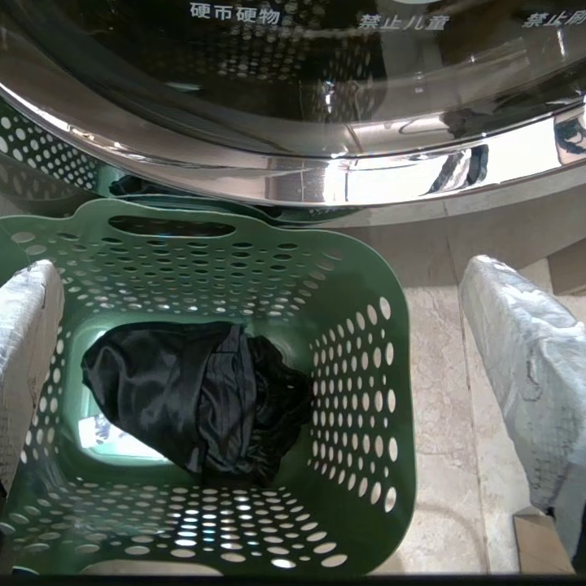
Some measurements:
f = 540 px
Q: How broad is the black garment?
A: roughly 17.7 centimeters
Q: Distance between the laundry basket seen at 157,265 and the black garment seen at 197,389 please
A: My estimate is 15.1 centimeters.
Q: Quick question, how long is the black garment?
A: Roughly 25.8 centimeters at its longest.
